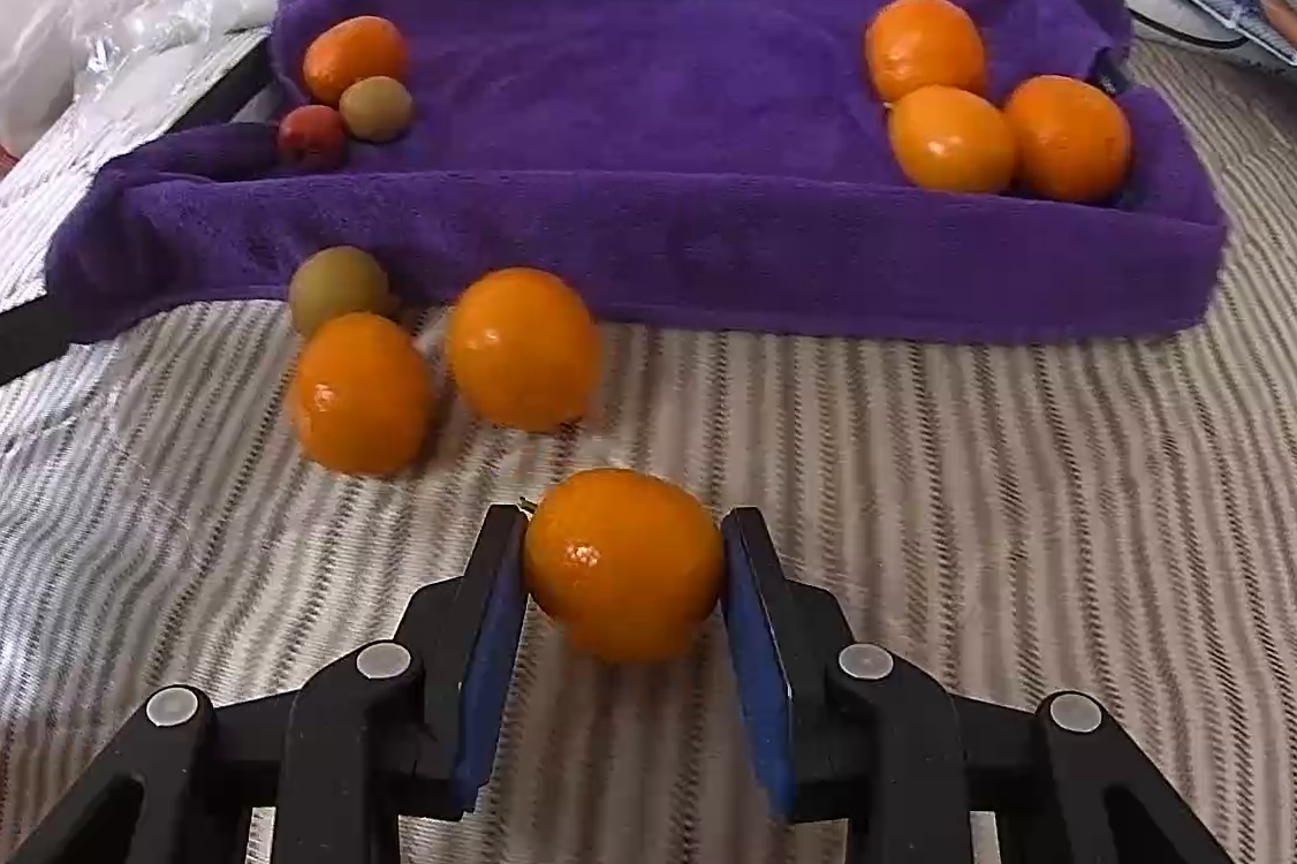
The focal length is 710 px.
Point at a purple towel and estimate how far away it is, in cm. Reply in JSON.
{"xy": [652, 115], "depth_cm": 22.5}
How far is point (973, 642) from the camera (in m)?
0.11
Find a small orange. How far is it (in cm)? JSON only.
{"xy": [620, 552], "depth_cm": 10.1}
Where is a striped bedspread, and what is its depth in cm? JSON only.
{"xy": [1151, 521], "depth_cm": 12.0}
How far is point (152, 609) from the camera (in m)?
0.13
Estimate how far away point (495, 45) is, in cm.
27.4
